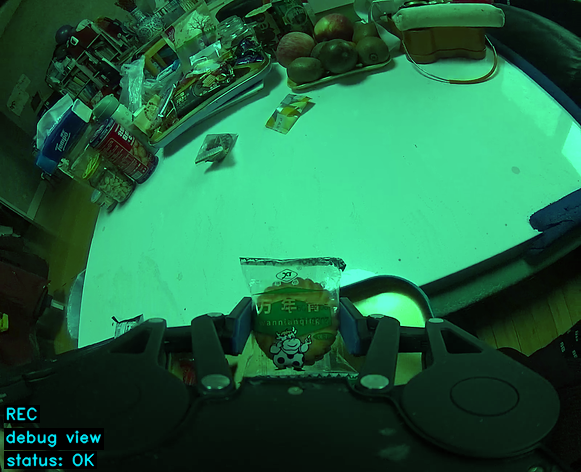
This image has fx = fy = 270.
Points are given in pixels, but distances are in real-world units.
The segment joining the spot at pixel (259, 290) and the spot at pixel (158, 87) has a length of 855 mm.
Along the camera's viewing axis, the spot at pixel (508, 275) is 228 mm out.
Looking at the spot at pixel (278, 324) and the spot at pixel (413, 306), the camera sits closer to the spot at pixel (278, 324).
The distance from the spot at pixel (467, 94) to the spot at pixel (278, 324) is 382 mm.
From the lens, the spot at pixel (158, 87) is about 684 mm away.
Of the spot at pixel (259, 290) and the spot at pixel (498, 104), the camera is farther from the spot at pixel (498, 104).
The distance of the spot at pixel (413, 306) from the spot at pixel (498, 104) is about 302 mm.
